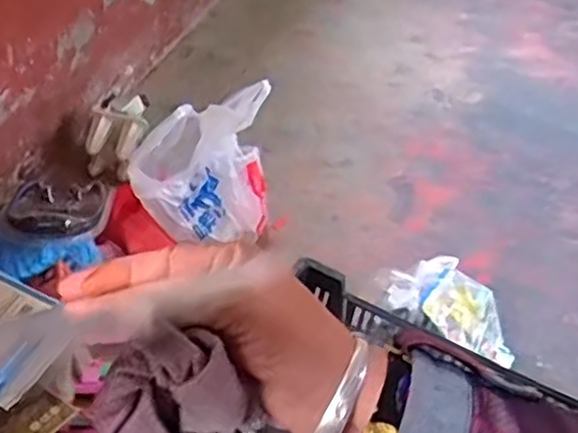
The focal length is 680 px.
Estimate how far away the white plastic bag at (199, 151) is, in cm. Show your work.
Edge pixels: (254, 83), (254, 239)
Actual span ≈ 26.8 cm
Span in the image = 239 - 83 = 156 px
Distance = focal length * actual span / span in the image = 680 * 26.8 / 156 = 116.8 cm
